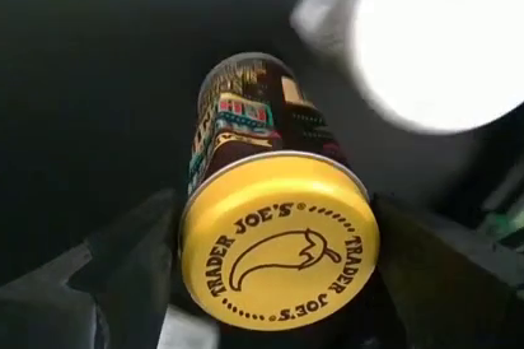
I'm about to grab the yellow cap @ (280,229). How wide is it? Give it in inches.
1.8 in

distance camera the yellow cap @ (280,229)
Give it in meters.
0.091 m

